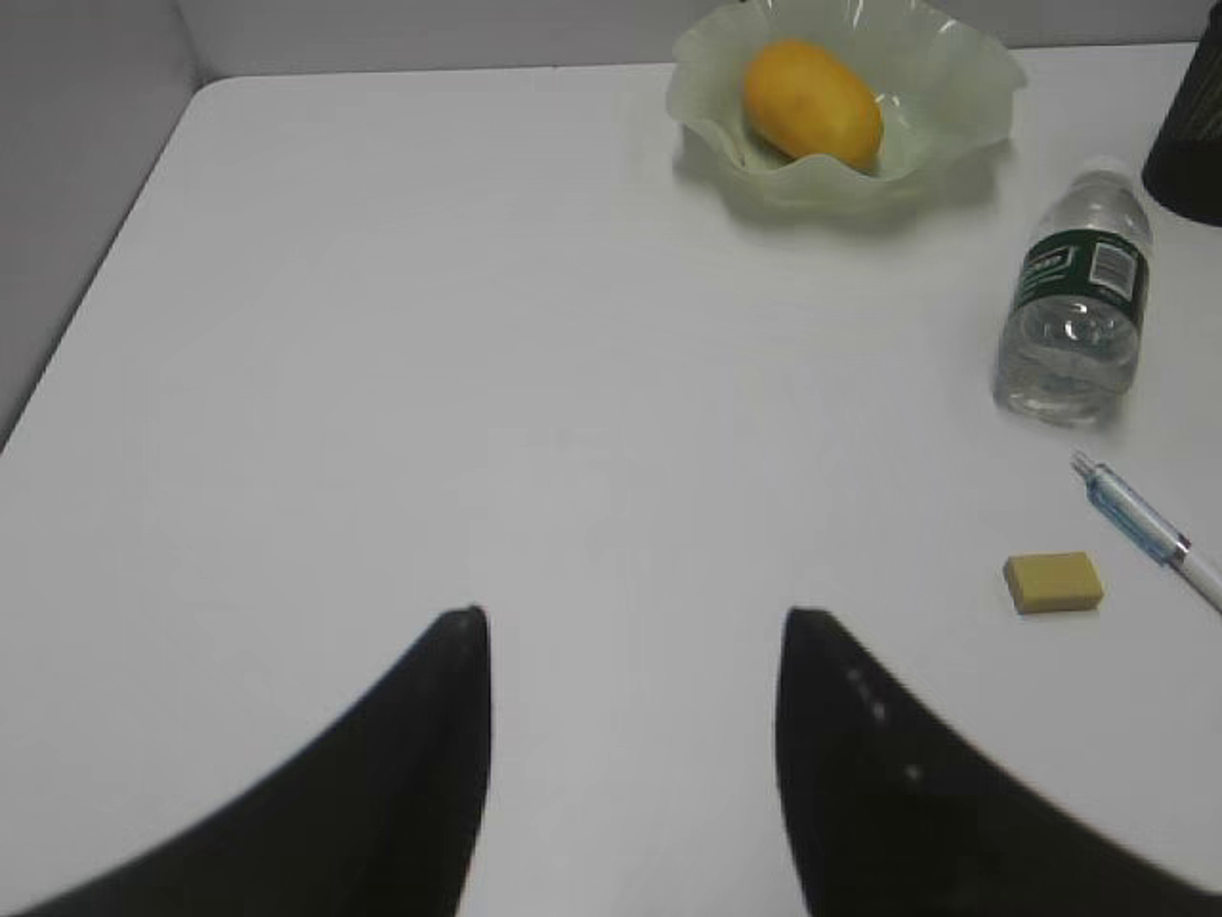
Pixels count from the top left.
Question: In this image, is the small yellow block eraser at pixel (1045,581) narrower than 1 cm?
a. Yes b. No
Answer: b

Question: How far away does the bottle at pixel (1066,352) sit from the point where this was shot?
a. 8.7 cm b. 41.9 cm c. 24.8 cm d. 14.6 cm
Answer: b

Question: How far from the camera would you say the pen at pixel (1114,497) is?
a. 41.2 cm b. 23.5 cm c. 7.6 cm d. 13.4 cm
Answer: a

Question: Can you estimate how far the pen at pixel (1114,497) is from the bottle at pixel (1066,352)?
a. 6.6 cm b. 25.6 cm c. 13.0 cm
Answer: a

